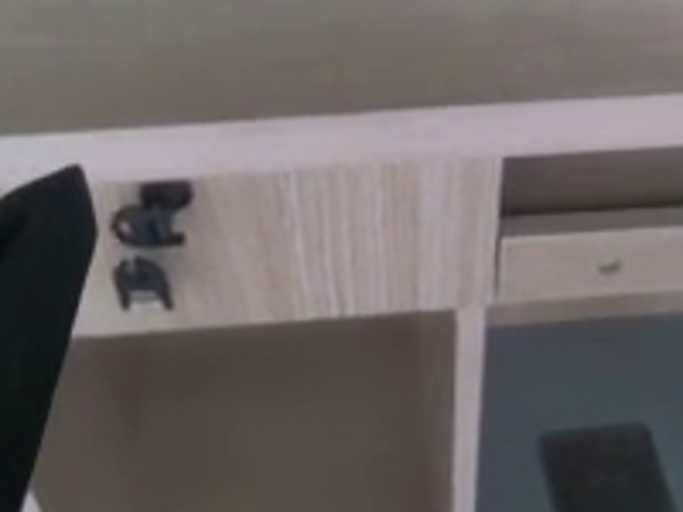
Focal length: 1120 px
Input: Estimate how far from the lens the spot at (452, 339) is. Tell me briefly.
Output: Looking through the camera, the spot at (452, 339) is about 59.4cm away.
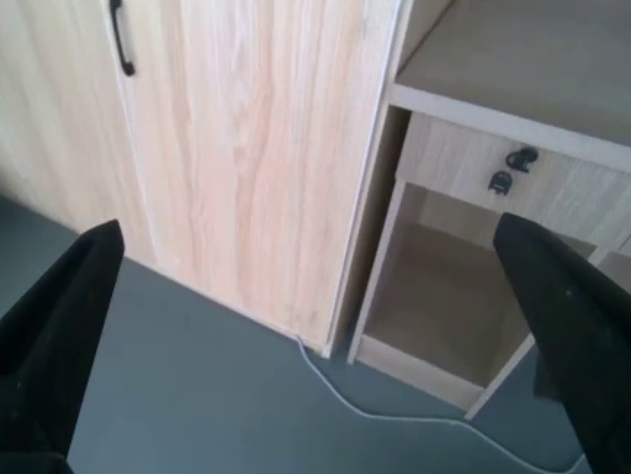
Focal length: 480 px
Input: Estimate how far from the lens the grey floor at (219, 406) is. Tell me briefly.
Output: Looking through the camera, the grey floor at (219, 406) is about 94.1cm away.
